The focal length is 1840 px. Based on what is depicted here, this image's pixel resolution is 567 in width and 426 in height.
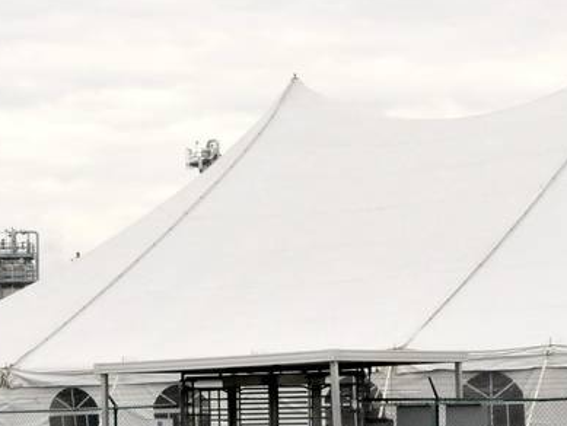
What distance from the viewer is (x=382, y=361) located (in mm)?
21621

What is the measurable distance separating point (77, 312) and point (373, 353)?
24.3 ft

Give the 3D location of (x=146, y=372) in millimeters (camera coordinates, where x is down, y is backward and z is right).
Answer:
(2051, -23526, -1760)

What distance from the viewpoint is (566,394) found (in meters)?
22.6

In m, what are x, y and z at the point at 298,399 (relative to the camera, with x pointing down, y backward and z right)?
(2.45, -24.14, 0.19)

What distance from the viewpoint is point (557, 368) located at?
74.0ft

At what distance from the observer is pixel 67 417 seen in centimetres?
2586

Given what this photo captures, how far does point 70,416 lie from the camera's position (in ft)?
84.8

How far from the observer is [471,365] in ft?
75.3

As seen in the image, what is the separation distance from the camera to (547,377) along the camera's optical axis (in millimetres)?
22643

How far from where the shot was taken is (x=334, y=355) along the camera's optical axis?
68.2 feet

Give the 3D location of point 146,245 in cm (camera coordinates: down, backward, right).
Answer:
(52, -2882, -216)

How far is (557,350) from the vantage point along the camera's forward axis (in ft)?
73.8
